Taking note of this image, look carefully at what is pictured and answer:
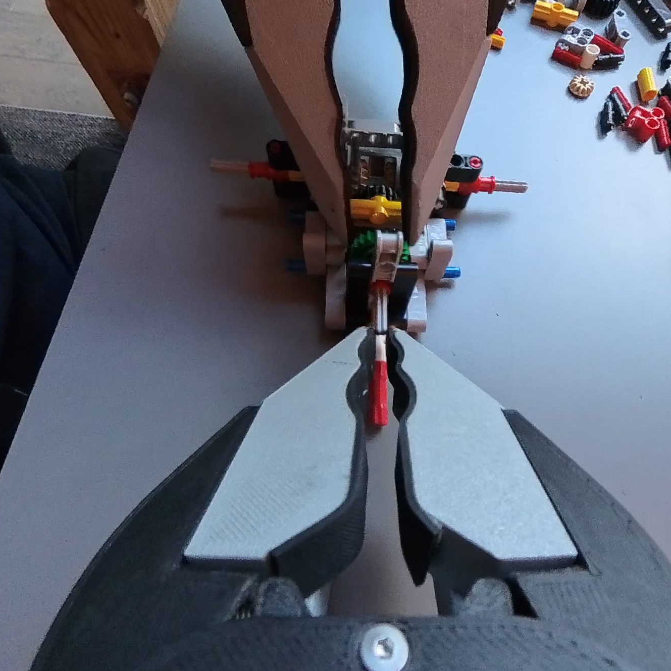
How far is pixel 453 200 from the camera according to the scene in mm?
186

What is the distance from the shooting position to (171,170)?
0.672 ft

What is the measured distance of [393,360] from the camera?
0.122m

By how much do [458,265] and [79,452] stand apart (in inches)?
6.54

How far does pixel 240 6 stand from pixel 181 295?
0.100 m

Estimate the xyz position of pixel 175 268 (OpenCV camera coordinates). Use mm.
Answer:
(-65, -27, 185)

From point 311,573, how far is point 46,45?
1675mm

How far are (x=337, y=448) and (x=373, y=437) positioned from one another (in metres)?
0.071

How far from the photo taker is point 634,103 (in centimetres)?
21.3

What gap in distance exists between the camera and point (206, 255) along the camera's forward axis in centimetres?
18.7

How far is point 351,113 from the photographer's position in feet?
0.706

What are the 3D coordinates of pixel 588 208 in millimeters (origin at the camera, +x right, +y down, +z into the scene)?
(123, -60, 188)

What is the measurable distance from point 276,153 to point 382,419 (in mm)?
114

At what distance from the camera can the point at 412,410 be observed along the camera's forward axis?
0.302 feet

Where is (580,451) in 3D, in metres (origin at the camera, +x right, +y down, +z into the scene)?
(0.096, 0.045, 0.144)

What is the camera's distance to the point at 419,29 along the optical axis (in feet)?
0.388

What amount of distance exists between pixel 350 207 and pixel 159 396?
10.0cm

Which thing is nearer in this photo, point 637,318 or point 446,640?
point 446,640

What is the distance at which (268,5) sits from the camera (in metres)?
0.119
